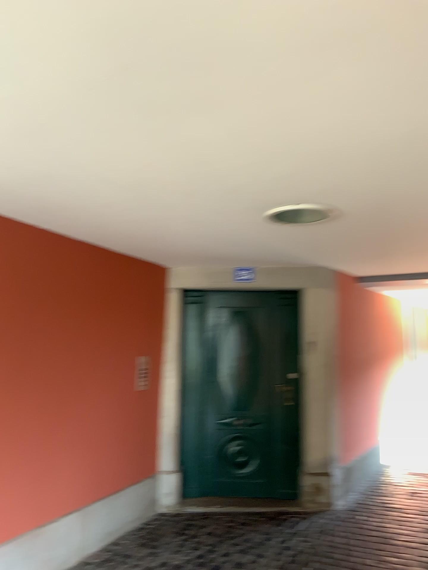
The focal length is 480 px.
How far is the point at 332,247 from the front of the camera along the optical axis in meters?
3.41

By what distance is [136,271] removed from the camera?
381cm

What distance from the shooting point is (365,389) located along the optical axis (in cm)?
483

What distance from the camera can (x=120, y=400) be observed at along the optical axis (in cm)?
360

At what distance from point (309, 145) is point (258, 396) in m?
3.03

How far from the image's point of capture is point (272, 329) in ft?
14.4

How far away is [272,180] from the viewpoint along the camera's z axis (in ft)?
6.77

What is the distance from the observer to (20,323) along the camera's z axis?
2746mm

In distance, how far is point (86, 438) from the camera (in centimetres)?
323

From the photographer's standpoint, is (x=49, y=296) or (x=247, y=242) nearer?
(x=49, y=296)

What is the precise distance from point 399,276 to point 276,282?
4.41ft

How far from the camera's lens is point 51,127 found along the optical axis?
1559mm

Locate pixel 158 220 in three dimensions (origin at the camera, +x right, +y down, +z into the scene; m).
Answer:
(-0.32, -0.36, 2.71)

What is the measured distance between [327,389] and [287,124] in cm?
304

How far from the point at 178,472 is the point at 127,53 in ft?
12.0

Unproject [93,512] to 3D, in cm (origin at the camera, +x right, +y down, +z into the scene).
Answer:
(-82, 155, 324)

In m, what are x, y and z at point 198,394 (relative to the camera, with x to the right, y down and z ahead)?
(-0.15, 1.01, 4.34)

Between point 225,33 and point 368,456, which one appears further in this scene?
point 368,456

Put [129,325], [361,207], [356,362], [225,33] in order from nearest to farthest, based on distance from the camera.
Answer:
1. [225,33]
2. [361,207]
3. [129,325]
4. [356,362]

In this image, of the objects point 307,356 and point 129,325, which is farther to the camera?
point 307,356

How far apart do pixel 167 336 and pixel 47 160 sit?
2.58 m

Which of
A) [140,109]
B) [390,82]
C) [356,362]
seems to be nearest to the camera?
[390,82]

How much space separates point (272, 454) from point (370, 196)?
9.12 ft
